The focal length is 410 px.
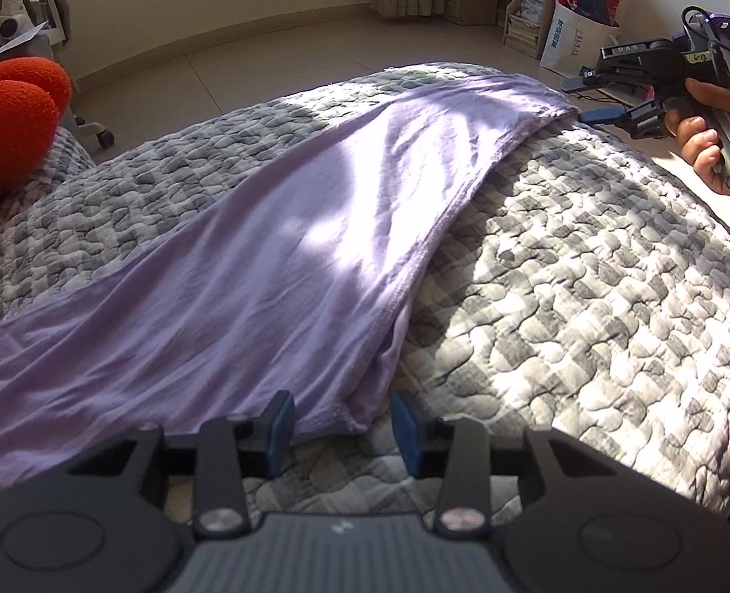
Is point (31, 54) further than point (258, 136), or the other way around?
point (31, 54)

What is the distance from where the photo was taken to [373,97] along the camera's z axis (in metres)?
0.372

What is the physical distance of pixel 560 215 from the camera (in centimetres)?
26.0

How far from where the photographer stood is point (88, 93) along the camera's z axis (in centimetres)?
151.7

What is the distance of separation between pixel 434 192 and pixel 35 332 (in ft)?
0.884

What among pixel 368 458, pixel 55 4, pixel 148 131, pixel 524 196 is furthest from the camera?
pixel 148 131

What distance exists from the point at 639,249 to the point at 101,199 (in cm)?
41.0

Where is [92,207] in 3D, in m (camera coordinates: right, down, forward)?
(-0.219, -0.074, 0.276)

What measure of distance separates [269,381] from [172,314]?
7.2 cm

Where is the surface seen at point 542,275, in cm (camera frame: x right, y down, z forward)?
(10.4, -1.3, 22.6)

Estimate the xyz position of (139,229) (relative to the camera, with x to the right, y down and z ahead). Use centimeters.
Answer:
(-16.0, -4.9, 26.2)

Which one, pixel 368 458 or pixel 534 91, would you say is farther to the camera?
pixel 534 91

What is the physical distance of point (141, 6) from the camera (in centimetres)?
140.0

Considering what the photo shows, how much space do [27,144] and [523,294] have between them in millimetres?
460

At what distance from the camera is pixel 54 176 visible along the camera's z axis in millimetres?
394

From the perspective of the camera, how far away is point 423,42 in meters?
1.669

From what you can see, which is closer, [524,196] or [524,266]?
[524,266]

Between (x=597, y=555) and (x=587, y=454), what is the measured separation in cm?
3.3

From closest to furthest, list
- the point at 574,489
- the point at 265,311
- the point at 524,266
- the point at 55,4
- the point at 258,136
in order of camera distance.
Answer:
1. the point at 574,489
2. the point at 265,311
3. the point at 524,266
4. the point at 258,136
5. the point at 55,4

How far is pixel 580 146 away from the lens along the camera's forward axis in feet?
1.081

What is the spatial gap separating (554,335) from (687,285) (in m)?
0.130

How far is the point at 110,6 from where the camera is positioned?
4.291 feet

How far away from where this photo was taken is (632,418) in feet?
0.549
